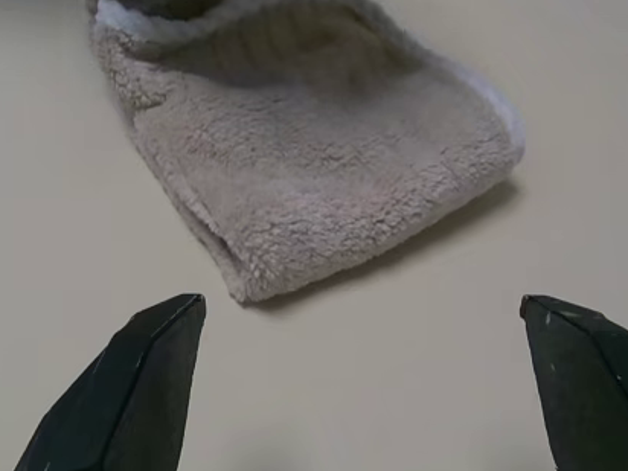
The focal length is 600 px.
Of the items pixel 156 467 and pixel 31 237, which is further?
pixel 31 237

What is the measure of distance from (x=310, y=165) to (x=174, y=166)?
0.053 metres

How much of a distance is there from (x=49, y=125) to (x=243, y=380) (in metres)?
0.140

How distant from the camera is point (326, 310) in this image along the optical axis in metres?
0.213

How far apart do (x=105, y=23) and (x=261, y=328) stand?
0.151m

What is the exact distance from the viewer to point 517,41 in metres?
0.360

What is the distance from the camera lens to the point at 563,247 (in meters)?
0.252

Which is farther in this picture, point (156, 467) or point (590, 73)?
point (590, 73)

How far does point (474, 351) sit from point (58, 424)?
162 mm

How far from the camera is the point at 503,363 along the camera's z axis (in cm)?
21.1

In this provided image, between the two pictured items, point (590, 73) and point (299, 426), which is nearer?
point (299, 426)

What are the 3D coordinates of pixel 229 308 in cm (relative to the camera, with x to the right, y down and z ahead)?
(-2.9, 2.6, 20.6)

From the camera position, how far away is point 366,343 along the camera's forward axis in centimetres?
20.7

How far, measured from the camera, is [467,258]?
0.238 metres

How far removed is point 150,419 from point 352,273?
13.9 centimetres

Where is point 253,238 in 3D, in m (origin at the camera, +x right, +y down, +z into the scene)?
(-0.021, 0.001, 0.209)

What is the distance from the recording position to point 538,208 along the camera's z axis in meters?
0.266

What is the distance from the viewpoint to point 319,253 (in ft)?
0.690

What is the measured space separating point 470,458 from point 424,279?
68 mm

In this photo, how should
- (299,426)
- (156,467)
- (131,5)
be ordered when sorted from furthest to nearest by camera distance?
(131,5), (299,426), (156,467)

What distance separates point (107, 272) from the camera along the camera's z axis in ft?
0.680

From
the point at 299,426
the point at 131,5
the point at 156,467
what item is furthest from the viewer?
the point at 131,5

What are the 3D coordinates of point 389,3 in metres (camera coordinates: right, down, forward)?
(0.044, -0.136, 0.361)
